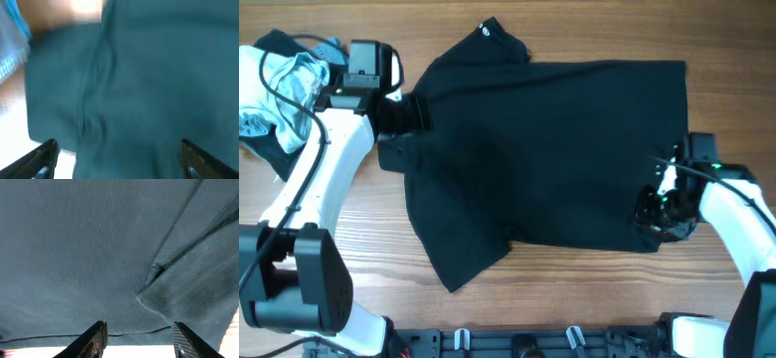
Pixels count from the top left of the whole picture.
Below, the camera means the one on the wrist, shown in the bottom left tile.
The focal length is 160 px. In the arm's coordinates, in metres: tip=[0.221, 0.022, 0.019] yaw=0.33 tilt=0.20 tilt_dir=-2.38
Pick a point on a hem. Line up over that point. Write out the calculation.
Hem: pixel (131, 333)
Where the gripper would land: (147, 295)
Offset right in the image ≈ -0.015 m
Offset up in the image ≈ -0.049 m
Image right, in the arm's axes = (cos(yaw), sin(yaw)) = (cos(0.33), sin(0.33)) = (0.946, 0.324)
Image up, in the arm's axes = (-sin(yaw), cos(yaw)) = (-0.324, 0.946)
Move = offset right × image right + offset up × image up = -0.015 × (0.946, 0.324) + (-0.049) × (-0.324, 0.946) = (0.002, -0.051) m
New position = tip + move = (0.221, 0.022) + (0.002, -0.051) = (0.223, -0.029) m
Distance to move = √(0.002² + (-0.051)²) = 0.051 m
Lined up before the move (within 0.02 m)? 0.051 ≥ 0.02, so no
